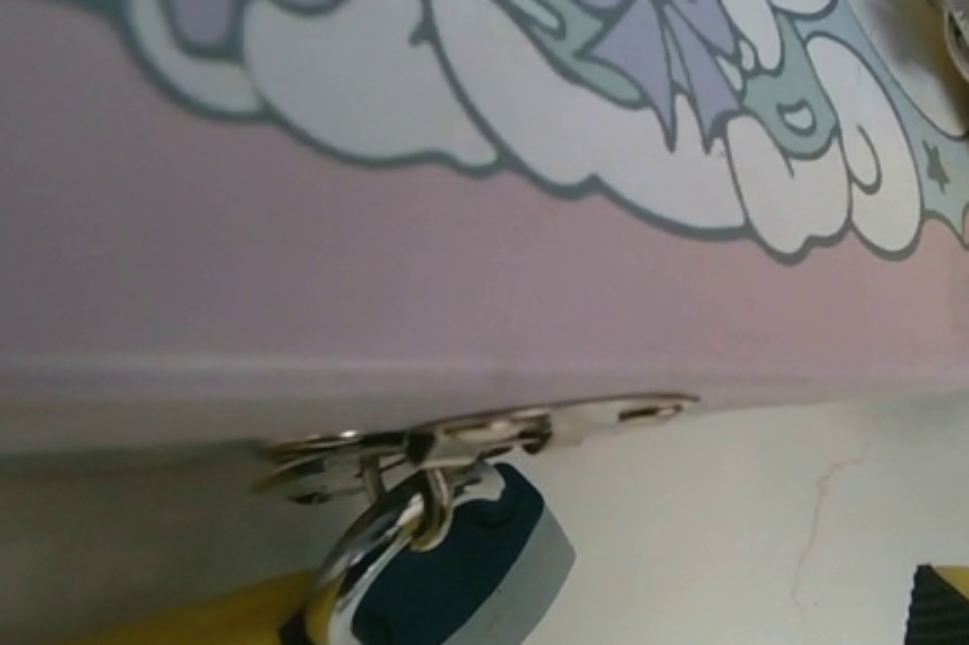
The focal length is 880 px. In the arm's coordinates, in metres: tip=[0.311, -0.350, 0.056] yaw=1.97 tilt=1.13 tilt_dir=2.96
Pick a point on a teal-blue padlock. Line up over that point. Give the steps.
Teal-blue padlock: at (442, 584)
Where the gripper would land: (415, 622)
Offset right in the image ≈ -0.019 m (as if seen from straight overhead; perspective puts the point's pixel right of the landing spot)
Offset up in the image ≈ 0.003 m
Image right, in the arm's axes = (cos(yaw), sin(yaw)) = (cos(1.97), sin(1.97)) = (-0.389, 0.921)
Image up, in the arm's axes = (-sin(yaw), cos(yaw)) = (-0.921, -0.389)
Move = offset right · image right + offset up · image up = -0.019 · (-0.389, 0.921) + 0.003 · (-0.921, -0.389) = (0.005, -0.019) m
Target = tip + move = (0.311, -0.350) + (0.005, -0.019) = (0.316, -0.369) m
Distance to move = √(0.005² + (-0.019)²) = 0.01965 m
Lined up before moving (within 0.02 m)? 0.01965 < 0.02, so yes
